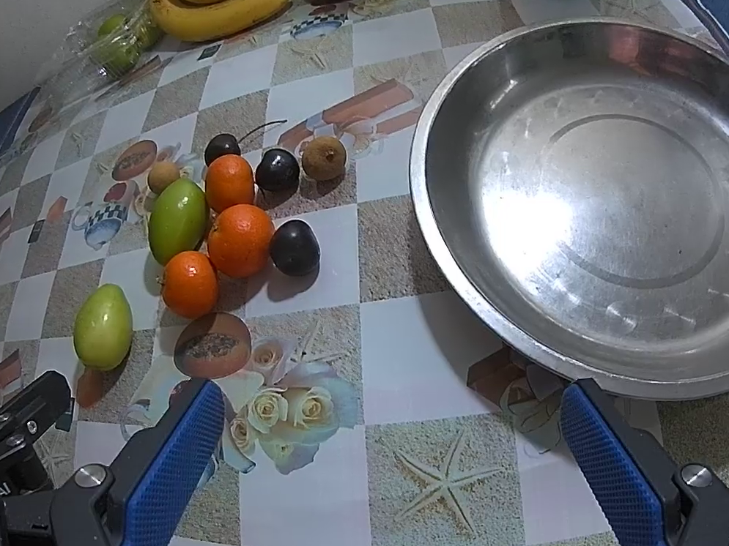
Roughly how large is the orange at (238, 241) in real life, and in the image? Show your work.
Actual size ~ 4.0 cm
Opposite edges: (232, 277), (246, 204)
Size in the image = sqrt((246 - 232)**2 + (277 - 204)**2) = 74 px
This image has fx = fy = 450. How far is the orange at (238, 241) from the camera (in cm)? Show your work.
Distance from the camera = focal length * actual size / size in the image = 450 * 4.0 / 74 = 24.3 cm
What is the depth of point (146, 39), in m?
0.418
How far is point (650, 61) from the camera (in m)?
0.239
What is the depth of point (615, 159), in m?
0.231
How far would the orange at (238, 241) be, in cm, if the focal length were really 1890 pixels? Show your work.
Distance from the camera = focal length * actual size / size in the image = 1890 * 4.0 / 74 = 102.2 cm
